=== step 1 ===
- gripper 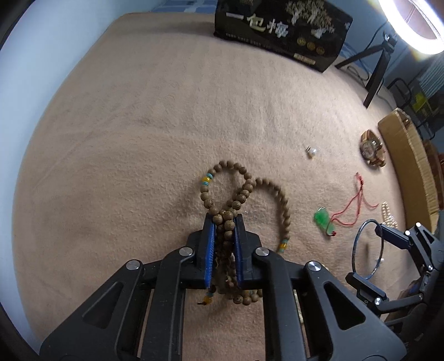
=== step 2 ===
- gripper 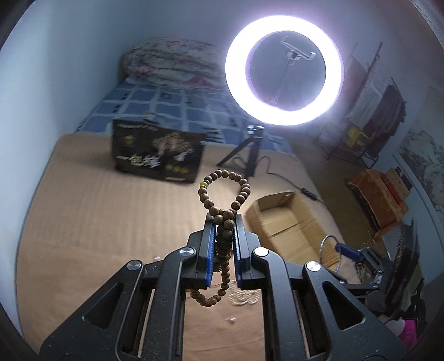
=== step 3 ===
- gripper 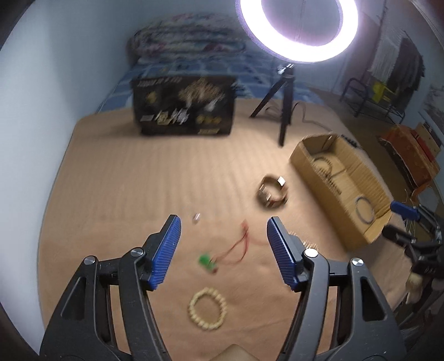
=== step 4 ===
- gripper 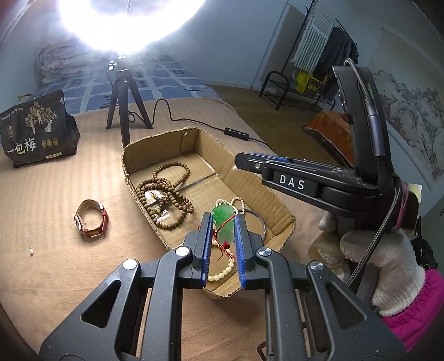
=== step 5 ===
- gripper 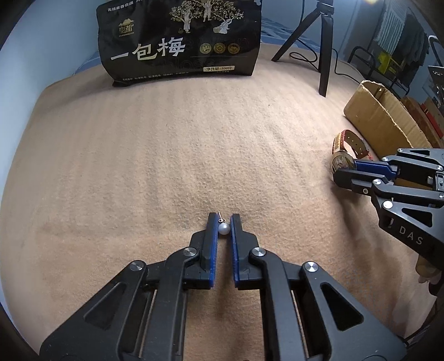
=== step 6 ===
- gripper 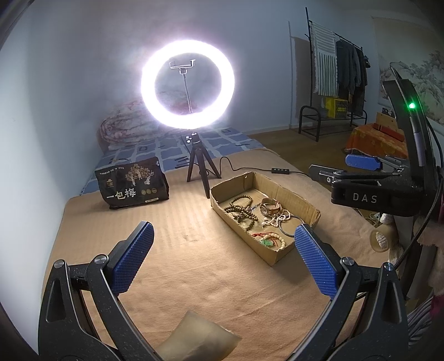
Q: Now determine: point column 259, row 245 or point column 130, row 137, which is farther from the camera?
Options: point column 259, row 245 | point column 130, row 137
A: point column 130, row 137
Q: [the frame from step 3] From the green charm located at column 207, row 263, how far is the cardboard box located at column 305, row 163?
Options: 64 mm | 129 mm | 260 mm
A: 260 mm
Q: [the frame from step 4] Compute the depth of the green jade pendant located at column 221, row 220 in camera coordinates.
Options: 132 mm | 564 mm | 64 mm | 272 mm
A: 132 mm
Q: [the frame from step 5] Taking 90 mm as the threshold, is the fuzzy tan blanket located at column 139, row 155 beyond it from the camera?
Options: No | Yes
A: Yes
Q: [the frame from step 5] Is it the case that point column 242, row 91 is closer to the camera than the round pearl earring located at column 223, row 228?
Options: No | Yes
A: No
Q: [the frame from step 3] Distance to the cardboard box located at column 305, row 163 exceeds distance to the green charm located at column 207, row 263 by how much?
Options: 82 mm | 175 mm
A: 82 mm
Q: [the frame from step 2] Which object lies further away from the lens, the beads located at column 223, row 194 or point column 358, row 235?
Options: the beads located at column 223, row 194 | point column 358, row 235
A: point column 358, row 235
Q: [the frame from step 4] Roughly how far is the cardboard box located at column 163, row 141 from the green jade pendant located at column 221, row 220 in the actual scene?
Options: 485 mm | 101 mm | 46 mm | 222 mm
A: 222 mm
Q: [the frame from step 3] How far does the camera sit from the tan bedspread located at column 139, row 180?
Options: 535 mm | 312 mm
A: 312 mm
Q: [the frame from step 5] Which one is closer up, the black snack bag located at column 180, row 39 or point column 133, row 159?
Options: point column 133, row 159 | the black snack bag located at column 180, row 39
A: point column 133, row 159
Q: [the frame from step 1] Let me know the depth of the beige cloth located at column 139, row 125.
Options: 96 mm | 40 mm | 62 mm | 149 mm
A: 149 mm
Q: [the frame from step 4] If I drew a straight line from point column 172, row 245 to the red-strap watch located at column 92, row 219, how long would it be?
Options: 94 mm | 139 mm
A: 139 mm
